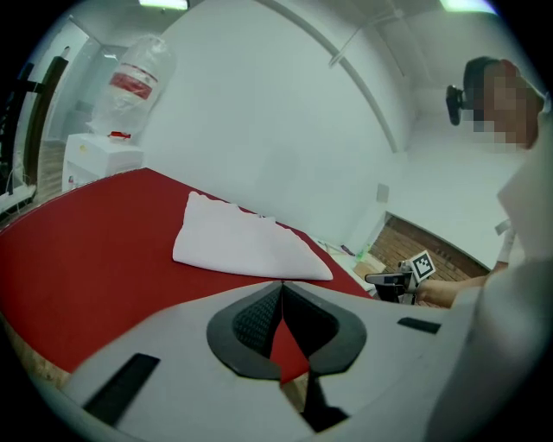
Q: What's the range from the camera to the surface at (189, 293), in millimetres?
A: Its depth is about 171 millimetres.
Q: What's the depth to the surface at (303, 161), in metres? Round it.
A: The camera is 0.84 metres from the surface at (303, 161).
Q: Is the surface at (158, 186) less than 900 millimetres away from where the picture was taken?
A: Yep
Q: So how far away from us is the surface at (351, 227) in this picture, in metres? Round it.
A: Estimated at 1.36 metres.
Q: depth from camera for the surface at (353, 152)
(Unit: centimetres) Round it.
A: The depth is 97 centimetres.
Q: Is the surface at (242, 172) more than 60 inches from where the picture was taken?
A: Nope
